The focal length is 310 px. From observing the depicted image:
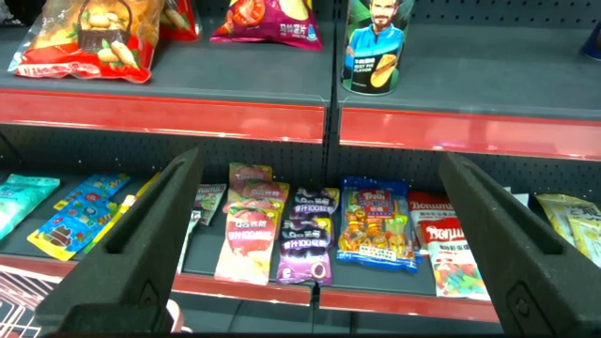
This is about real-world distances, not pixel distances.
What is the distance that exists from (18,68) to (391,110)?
17.93 inches

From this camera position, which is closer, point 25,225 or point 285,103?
point 285,103

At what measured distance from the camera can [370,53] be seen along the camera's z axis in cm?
31.8

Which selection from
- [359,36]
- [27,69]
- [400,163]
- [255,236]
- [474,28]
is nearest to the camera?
[359,36]

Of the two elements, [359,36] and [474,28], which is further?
[474,28]

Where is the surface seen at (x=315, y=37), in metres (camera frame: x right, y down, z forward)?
(0.026, -0.198, 0.448)

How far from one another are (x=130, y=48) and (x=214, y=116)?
138 millimetres

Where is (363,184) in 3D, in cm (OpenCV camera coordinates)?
(15.8, 2.6, 74.2)

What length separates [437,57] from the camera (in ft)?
1.411

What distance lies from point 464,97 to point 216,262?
1.730ft

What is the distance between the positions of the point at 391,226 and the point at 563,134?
38.8cm

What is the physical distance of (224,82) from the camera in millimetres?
360

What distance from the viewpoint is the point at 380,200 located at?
0.711m

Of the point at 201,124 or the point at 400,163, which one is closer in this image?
the point at 201,124

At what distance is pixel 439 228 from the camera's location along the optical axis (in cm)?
65.7

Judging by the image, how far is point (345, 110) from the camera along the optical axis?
0.328 metres

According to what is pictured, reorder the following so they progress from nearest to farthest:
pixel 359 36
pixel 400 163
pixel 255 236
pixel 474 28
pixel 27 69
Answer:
pixel 359 36 → pixel 27 69 → pixel 474 28 → pixel 255 236 → pixel 400 163

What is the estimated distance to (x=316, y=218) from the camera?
69.7cm

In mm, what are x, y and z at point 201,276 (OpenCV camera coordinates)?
(-191, 203, 609)

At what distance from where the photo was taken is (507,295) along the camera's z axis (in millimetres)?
88

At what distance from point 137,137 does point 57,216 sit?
0.249 metres

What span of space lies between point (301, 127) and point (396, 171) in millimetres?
479

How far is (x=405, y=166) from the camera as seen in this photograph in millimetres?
742
